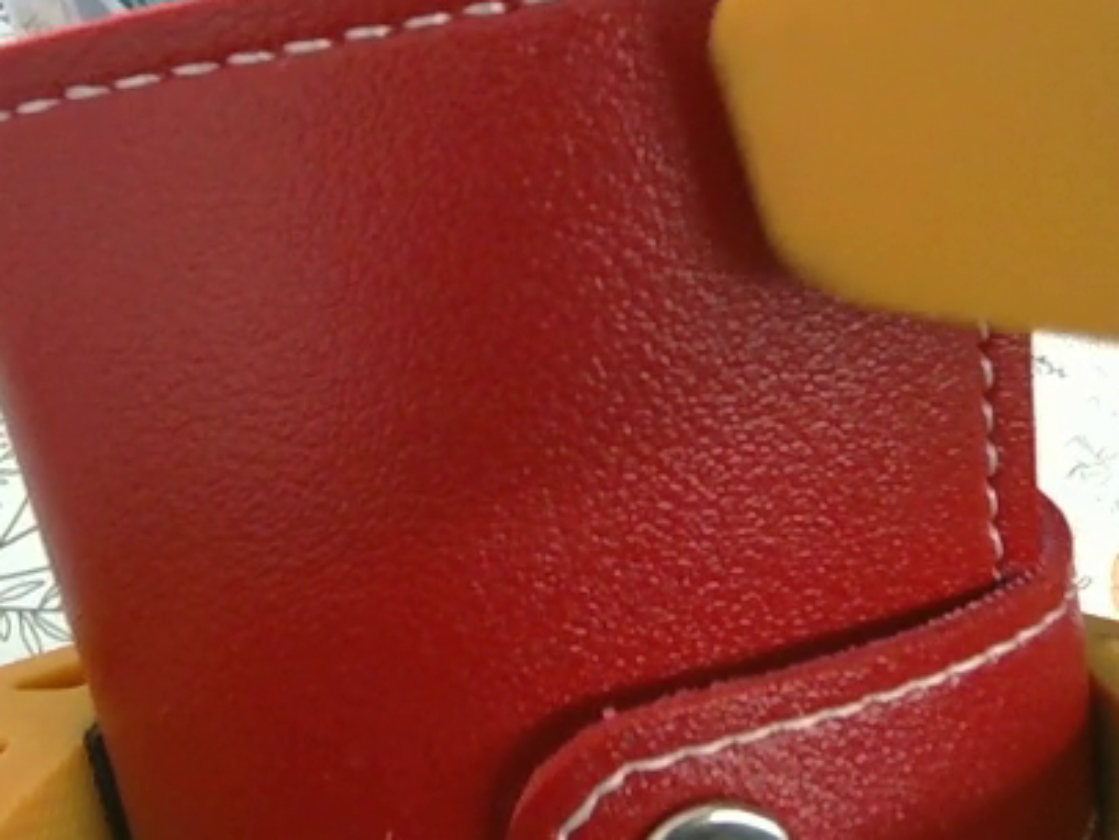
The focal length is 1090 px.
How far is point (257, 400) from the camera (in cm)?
5.8
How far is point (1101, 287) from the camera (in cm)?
4.3
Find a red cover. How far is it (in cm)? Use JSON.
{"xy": [500, 527], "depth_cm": 6.0}
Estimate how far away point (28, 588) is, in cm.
19.8
